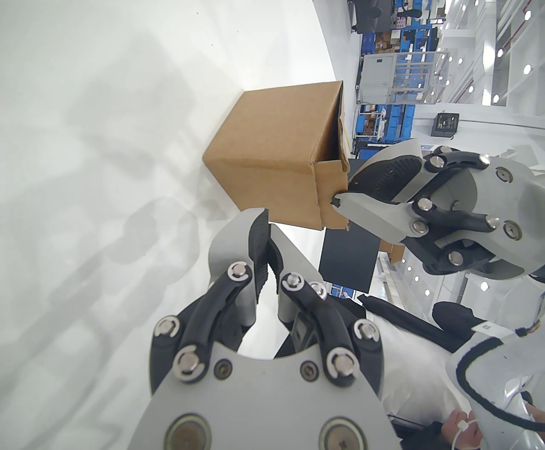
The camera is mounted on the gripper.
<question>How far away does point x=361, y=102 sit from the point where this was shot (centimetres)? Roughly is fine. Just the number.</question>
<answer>587</answer>
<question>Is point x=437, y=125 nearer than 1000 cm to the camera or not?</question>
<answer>Yep</answer>
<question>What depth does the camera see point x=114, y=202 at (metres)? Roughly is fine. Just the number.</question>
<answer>0.10</answer>
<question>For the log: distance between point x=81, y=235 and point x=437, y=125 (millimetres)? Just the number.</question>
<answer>8597</answer>
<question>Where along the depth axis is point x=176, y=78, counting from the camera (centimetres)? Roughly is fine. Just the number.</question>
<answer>12</answer>
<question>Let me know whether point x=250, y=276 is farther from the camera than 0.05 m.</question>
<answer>Yep</answer>
